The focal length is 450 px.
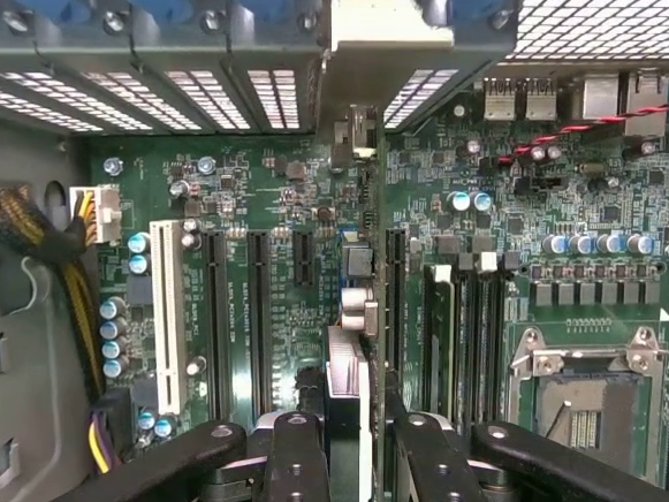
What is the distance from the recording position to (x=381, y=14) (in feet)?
0.304

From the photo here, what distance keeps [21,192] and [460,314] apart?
0.179 m

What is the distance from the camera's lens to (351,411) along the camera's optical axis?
0.118 m

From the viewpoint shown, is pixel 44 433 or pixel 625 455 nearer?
pixel 44 433

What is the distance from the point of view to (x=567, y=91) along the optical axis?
0.628ft

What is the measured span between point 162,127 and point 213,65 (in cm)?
8.8

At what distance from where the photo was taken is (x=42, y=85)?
0.385 feet

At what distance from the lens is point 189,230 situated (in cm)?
19.5

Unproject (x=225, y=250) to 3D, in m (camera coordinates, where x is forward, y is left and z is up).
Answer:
(0.205, 0.050, 0.000)

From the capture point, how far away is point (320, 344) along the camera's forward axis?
0.212m

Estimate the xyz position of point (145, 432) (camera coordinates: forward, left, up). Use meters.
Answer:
(0.206, 0.088, -0.084)

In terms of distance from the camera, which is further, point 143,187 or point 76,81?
point 143,187

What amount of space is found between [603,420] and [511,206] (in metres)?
0.115

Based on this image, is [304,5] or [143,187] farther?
[143,187]

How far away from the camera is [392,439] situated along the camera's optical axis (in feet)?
0.366

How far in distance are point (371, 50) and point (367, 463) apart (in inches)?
3.95

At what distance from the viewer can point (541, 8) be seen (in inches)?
4.97
